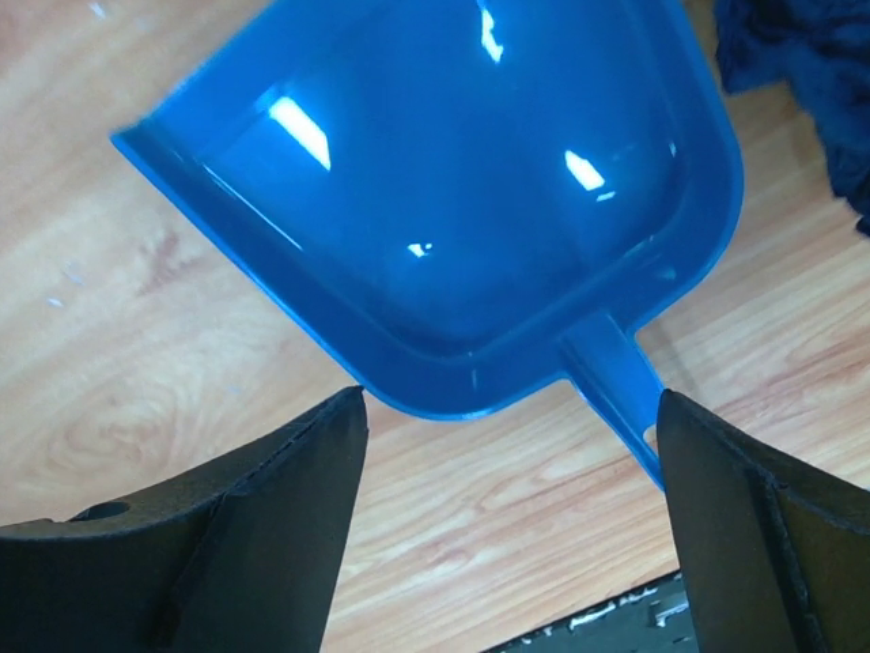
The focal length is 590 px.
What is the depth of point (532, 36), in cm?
14.3
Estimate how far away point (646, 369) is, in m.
0.16
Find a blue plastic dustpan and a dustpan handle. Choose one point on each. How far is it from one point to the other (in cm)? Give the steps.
Blue plastic dustpan: at (451, 162), depth ~ 15.6 cm
Dustpan handle: at (612, 373), depth ~ 16.9 cm
Difference in the image plane ~ 7.2 cm
Depth difference = 16.9 - 15.6 = 1.3 cm
Straight-line distance = sqrt(difference in the image plane**2 + depth difference**2) = sqrt(7.2**2 + 1.3**2) = 7.3 cm
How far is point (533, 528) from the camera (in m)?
0.22
